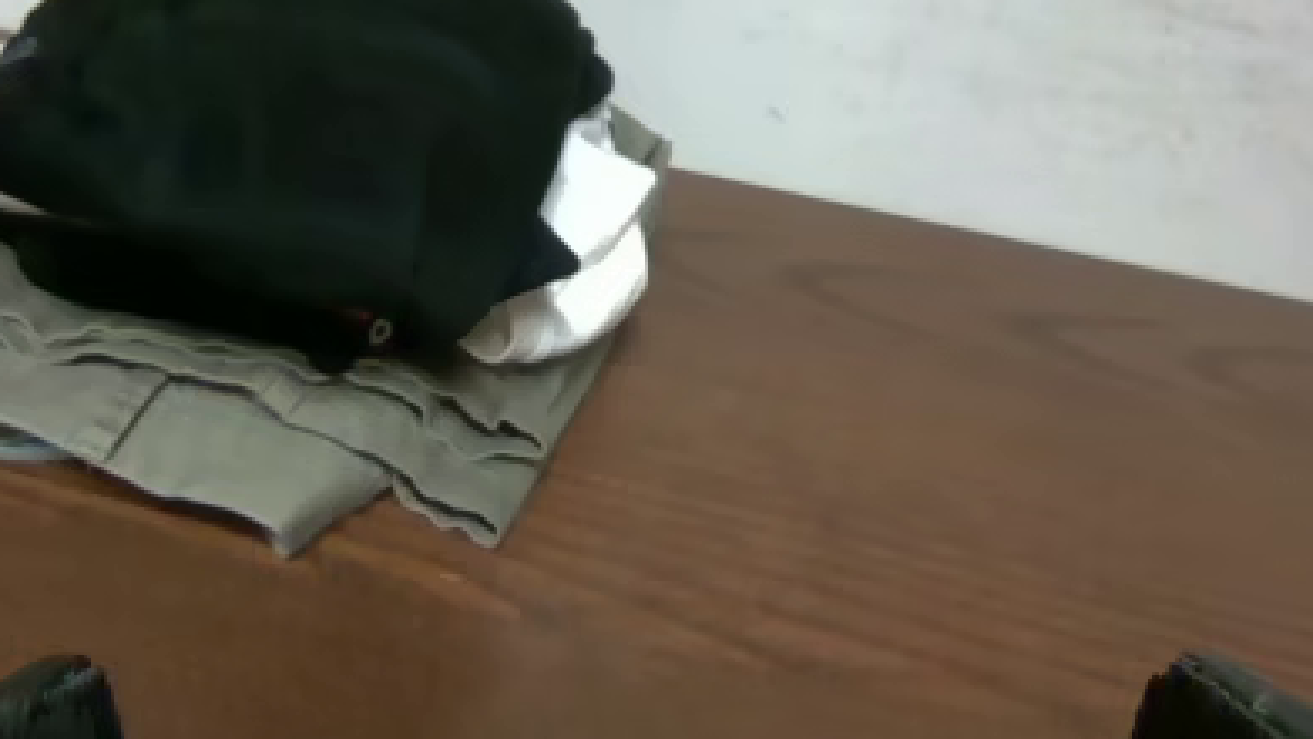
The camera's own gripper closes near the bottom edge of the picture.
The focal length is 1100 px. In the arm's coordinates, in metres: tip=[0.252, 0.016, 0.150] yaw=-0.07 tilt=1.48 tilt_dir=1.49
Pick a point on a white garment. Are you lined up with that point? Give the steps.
White garment: at (555, 320)
Where the gripper would land, going straight down: below the picture
Gap right in the picture: about -0.007 m
Gap up in the picture: about 0.258 m
Picture right, in the arm's axes = (cos(yaw), sin(yaw)) = (cos(-0.07), sin(-0.07)) = (0.998, -0.070)
Picture up, in the arm's axes = (-sin(yaw), cos(yaw)) = (0.070, 0.998)
Move = gap right * picture right + gap up * picture up = -0.007 * (0.998, -0.070) + 0.258 * (0.070, 0.998) = (0.011, 0.258) m
New position = tip + move = (0.252, 0.016) + (0.011, 0.258) = (0.263, 0.274) m
Length of the move = sqrt(0.011^2 + 0.258^2) = 0.258 m
Lined up (within 0.02 m)? 0.258 >= 0.02, so no
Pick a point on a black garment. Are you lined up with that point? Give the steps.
Black garment: at (280, 95)
Where the gripper would land, going straight down: below the picture
Gap right in the picture: about -0.106 m
Gap up in the picture: about 0.271 m
Picture right, in the arm's axes = (cos(yaw), sin(yaw)) = (cos(-0.07), sin(-0.07)) = (0.998, -0.070)
Picture up, in the arm's axes = (-sin(yaw), cos(yaw)) = (0.070, 0.998)
Move = gap right * picture right + gap up * picture up = -0.106 * (0.998, -0.070) + 0.271 * (0.070, 0.998) = (-0.087, 0.278) m
New position = tip + move = (0.252, 0.016) + (-0.087, 0.278) = (0.165, 0.294) m
Length of the move = sqrt((-0.087)^2 + 0.278^2) = 0.291 m
Lined up (within 0.02 m)? 0.291 >= 0.02, so no
